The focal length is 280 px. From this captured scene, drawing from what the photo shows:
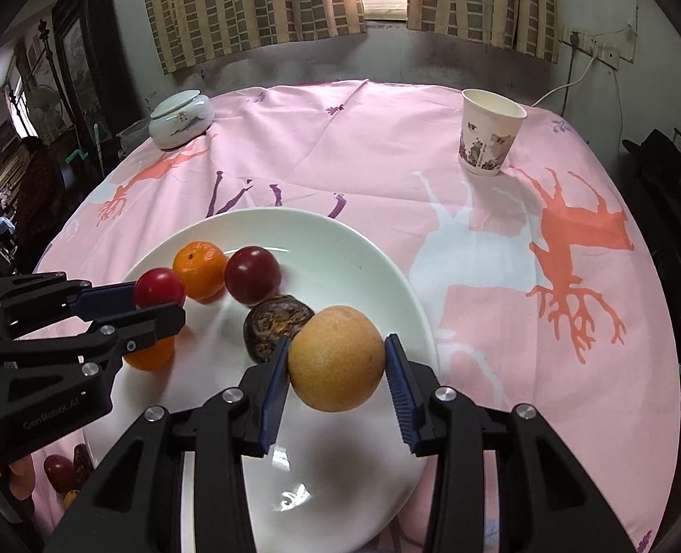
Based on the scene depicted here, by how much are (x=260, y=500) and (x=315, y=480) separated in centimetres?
3.7

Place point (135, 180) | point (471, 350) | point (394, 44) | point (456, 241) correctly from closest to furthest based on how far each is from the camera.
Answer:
point (471, 350) → point (456, 241) → point (135, 180) → point (394, 44)

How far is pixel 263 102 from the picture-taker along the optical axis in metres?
0.454

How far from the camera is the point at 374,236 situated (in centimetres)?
22.1

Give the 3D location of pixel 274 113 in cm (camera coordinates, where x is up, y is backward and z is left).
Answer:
(27.5, -40.2, 11.1)

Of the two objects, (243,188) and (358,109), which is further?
(358,109)

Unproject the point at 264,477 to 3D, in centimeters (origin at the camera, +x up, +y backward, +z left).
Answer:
(-11.6, -12.5, 4.4)

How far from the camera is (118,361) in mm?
84

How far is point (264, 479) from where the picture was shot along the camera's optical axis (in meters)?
0.124

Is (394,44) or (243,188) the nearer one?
(243,188)

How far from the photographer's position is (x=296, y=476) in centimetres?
12.5

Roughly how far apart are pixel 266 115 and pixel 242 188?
8.48 inches

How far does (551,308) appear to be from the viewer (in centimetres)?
16.1

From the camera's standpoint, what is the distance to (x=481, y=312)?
0.171 metres

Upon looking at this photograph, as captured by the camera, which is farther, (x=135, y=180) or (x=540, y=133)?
(x=135, y=180)

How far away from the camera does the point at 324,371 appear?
3.86 inches

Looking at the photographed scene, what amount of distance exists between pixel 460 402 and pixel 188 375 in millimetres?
172

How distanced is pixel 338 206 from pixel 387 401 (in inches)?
6.85

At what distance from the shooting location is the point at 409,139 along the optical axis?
0.313 m

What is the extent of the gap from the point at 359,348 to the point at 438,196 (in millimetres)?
194

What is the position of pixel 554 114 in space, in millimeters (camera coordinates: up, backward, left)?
(307, -339, -408)

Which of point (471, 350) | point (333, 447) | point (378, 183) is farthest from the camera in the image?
point (378, 183)

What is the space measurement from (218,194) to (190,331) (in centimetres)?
16.6
